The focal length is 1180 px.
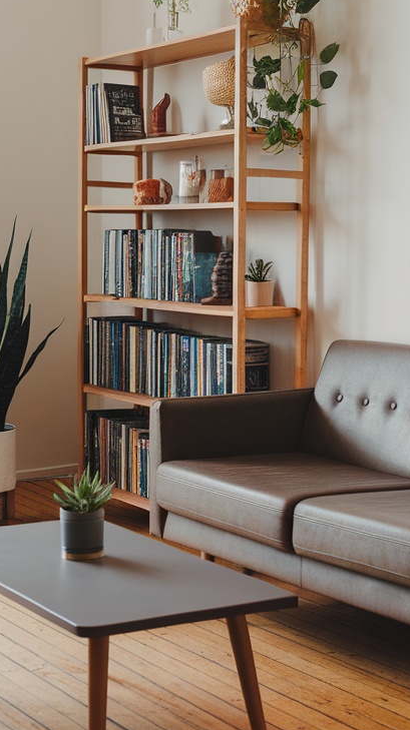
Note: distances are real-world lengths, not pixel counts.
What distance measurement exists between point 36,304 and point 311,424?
6.50 ft

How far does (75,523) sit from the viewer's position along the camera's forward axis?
2.77 meters

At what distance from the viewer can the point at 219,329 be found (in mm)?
4851

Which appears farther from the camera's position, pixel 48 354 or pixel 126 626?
pixel 48 354

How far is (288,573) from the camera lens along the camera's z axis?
131 inches

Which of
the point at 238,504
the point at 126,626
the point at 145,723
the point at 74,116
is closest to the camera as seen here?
the point at 126,626

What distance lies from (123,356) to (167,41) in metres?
1.30

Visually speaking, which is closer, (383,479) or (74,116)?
(383,479)

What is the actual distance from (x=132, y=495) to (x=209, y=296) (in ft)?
2.91

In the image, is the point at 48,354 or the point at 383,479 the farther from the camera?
the point at 48,354

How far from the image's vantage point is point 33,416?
18.3 feet

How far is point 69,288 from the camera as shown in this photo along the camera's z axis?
5.65 metres

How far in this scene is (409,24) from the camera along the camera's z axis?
383cm

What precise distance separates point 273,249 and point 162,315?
0.87m

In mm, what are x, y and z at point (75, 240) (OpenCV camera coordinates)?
(-621, -597, 5633)

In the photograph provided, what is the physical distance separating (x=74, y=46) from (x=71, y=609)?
378 centimetres

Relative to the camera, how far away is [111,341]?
4.94 meters

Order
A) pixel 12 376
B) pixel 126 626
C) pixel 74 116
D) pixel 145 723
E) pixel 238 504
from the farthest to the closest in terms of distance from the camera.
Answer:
pixel 74 116
pixel 12 376
pixel 238 504
pixel 145 723
pixel 126 626

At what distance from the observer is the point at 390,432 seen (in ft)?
12.0

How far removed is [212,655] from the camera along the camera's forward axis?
10.7 ft

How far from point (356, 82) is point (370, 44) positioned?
0.46ft

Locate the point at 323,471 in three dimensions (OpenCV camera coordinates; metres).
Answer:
(0.36, 0.33, 3.64)

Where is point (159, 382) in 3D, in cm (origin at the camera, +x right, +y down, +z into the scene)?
(-18, 7, 466)
